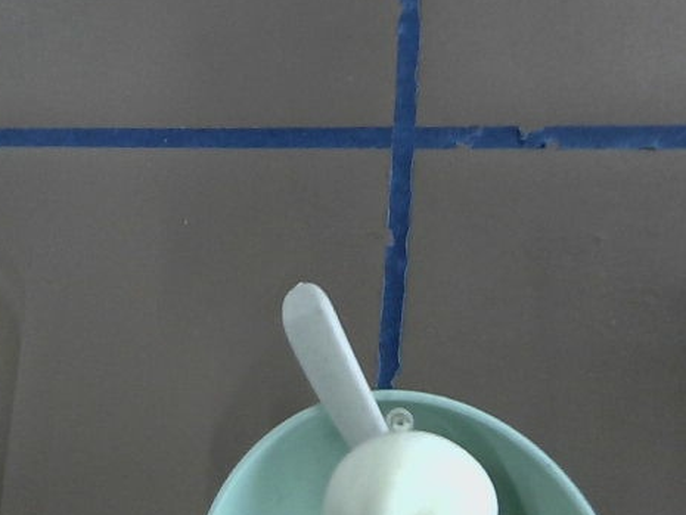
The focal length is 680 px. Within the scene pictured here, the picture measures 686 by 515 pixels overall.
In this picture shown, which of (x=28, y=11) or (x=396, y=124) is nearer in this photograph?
(x=396, y=124)

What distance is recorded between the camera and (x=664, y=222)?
0.853 feet

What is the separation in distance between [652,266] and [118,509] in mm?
245

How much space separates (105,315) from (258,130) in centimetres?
11.1

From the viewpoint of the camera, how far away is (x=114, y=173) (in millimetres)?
328

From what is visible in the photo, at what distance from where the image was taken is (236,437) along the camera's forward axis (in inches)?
11.58

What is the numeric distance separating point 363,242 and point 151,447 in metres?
0.13

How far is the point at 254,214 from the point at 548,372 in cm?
14.1

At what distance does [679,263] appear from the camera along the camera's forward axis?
257mm

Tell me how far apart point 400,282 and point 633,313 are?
0.09 m

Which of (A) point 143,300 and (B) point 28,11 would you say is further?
(B) point 28,11

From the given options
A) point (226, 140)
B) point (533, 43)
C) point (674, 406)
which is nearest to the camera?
point (674, 406)

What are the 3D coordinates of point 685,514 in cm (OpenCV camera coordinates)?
(12.3, 9.2, 24.6)

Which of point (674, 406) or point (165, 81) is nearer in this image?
point (674, 406)

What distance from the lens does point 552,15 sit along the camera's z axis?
282 mm

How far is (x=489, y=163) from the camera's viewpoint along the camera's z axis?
0.28m

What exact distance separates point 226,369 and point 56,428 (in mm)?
87

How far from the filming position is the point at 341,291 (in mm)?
290

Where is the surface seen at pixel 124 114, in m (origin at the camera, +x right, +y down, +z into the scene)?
(-0.106, -0.070, 0.331)

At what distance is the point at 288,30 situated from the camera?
31.4 centimetres

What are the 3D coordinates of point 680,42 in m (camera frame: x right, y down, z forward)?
(0.136, -0.087, 0.267)

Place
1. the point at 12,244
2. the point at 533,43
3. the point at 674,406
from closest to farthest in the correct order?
1. the point at 674,406
2. the point at 533,43
3. the point at 12,244

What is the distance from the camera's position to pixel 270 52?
0.32 metres
